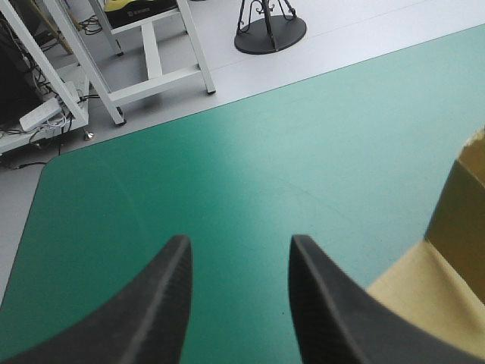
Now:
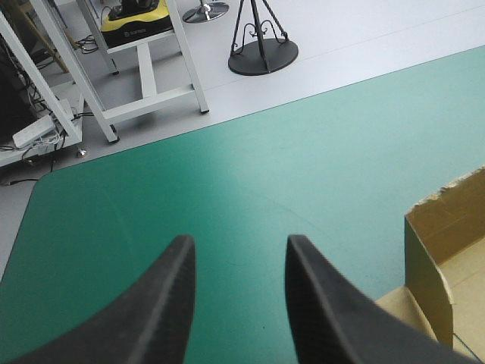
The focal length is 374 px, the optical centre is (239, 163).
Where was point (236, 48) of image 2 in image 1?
[242, 26]
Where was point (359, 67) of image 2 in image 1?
[370, 43]
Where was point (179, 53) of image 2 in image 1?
[185, 32]
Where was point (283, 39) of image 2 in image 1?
[290, 15]
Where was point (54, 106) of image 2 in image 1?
[60, 89]
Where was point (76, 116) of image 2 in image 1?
[82, 98]
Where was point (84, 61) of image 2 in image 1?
[88, 43]
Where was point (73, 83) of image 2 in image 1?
[78, 65]
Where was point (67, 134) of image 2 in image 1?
[73, 117]
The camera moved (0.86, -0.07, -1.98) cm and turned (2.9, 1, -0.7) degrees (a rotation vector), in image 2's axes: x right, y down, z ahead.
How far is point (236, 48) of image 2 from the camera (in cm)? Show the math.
Same point in image 1: (242, 26)
Lens distortion: small
With the camera's turn undone = (242, 26) rotated by (-2.9, -1, 0.7) degrees = (237, 47)
Disparity in x = 237 - 236 = 1 px, too small to triangulate
Depth ≈ 295.0 cm
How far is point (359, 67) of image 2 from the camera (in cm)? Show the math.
Same point in image 1: (370, 43)
Lens distortion: small
With the camera's turn undone = (370, 43) rotated by (-2.9, -1, 0.7) degrees = (362, 66)
Disparity in x = 362 - 359 = 3 px, too small to triangulate
Depth ≈ 233.9 cm
